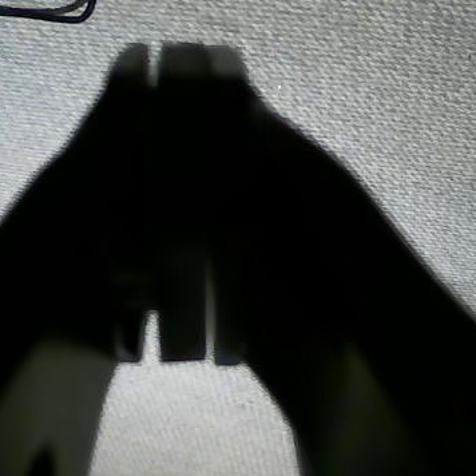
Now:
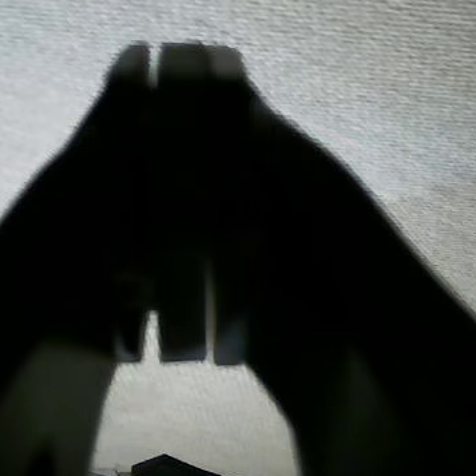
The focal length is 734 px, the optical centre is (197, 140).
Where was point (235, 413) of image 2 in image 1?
out of view
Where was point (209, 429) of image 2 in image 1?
out of view
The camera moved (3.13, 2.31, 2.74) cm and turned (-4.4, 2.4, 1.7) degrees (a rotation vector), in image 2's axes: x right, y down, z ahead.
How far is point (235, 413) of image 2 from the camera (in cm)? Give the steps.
Same point in image 1: out of view, so can't triangulate
Estimated depth ≈ 140.3 cm
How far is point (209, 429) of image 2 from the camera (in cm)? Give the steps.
Same point in image 1: out of view, so can't triangulate
Estimated depth ≈ 147.2 cm
